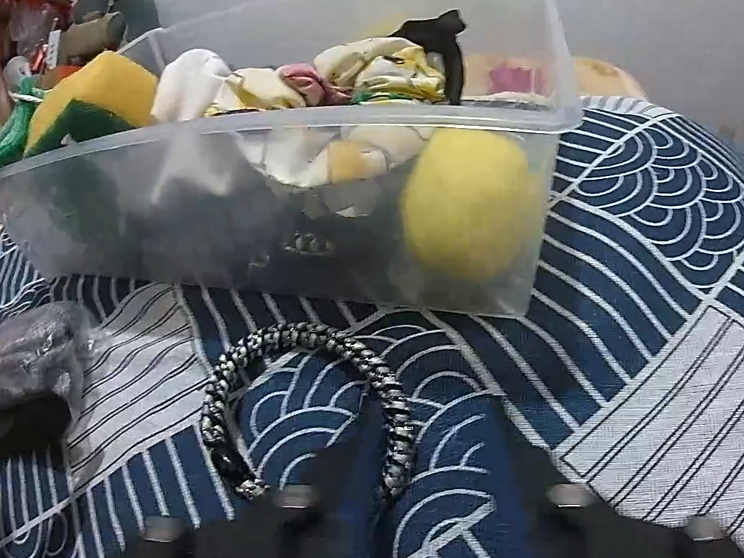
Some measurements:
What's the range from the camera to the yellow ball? approx. 4.2 inches
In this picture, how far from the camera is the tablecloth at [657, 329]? approx. 5.0 inches
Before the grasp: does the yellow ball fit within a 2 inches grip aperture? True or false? true
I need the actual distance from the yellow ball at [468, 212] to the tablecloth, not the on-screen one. approx. 2.8 inches
